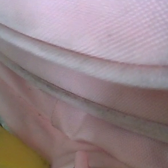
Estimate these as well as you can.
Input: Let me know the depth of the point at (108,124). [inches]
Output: about 3.7 inches
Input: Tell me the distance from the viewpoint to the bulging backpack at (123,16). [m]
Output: about 0.068 meters
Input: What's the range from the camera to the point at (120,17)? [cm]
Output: about 6.8 centimeters
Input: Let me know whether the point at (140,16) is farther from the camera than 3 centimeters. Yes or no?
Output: yes
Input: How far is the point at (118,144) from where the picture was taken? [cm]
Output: about 9.1 centimeters
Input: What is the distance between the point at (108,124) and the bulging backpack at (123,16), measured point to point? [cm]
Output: about 4.5 centimeters
